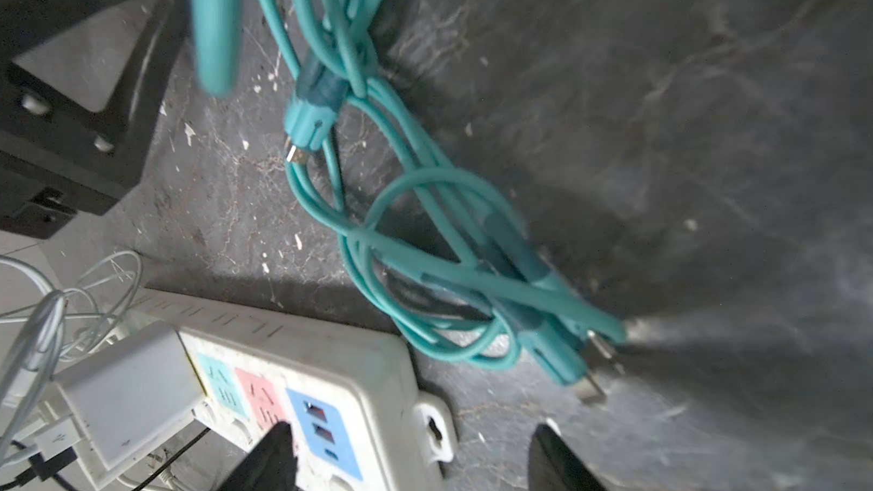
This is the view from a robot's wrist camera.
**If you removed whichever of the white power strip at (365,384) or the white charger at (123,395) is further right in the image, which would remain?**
The white charger

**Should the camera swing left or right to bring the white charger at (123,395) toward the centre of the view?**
Left

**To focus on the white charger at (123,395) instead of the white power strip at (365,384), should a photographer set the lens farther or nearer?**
Farther

